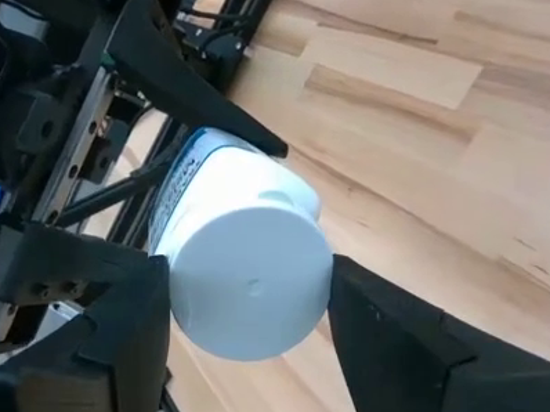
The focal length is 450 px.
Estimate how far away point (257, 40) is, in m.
0.598
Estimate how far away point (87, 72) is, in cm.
18.1
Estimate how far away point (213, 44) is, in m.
0.620
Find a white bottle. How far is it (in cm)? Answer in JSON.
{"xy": [236, 235], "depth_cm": 10.1}
